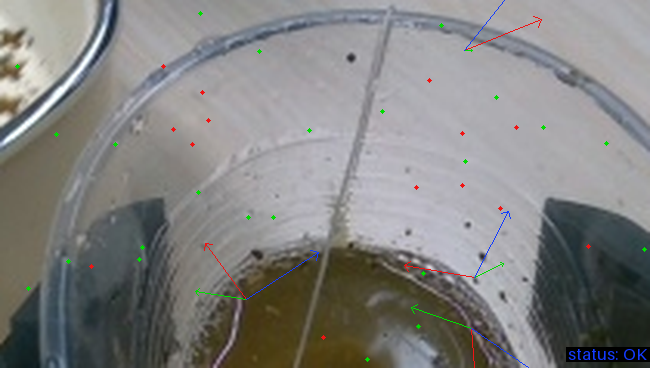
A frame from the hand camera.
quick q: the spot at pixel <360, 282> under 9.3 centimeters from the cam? no
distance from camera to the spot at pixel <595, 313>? 9.2 centimeters
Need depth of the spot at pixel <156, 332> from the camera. 9.7 centimeters
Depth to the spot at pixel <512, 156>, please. 9.8 centimeters
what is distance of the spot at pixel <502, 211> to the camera 10.3 centimeters
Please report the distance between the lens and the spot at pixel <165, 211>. 9.5 centimeters
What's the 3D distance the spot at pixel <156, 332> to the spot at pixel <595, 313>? 6.2 centimeters
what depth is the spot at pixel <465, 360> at 11.3 centimeters
